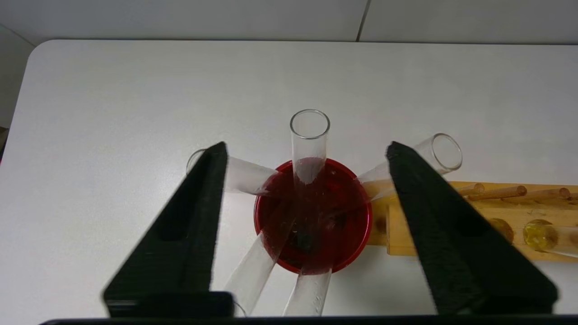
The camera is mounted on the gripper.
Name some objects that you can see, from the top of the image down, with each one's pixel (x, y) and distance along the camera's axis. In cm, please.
wooden test tube rack: [517, 205]; 21.4 cm
red cup: [357, 224]; 21.2 cm
clear glass test tube: [541, 235]; 19.5 cm

